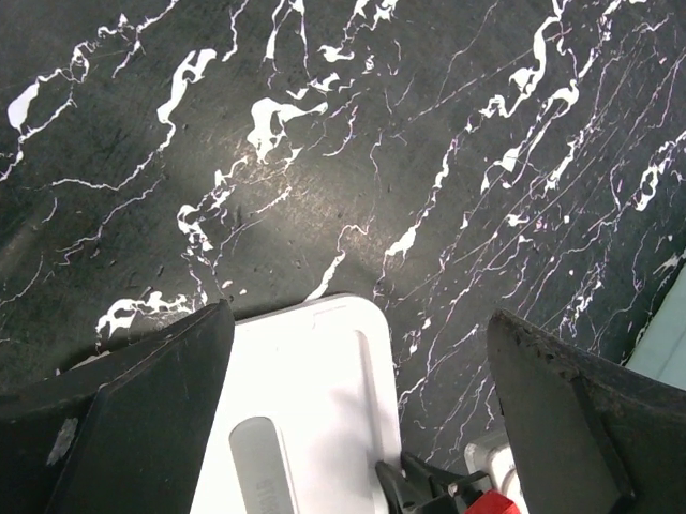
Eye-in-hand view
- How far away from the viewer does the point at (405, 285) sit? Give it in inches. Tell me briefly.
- That's 13.6 in.
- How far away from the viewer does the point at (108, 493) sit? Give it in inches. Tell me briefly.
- That's 3.2 in.
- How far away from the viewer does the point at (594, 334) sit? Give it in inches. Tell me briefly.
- That's 16.6 in.
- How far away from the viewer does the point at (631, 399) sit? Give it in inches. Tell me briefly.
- That's 2.9 in.
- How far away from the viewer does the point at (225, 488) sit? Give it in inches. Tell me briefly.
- That's 12.3 in.
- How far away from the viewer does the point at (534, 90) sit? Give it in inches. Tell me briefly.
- That's 13.9 in.
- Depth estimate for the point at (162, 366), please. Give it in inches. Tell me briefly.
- Maybe 4.0 in.
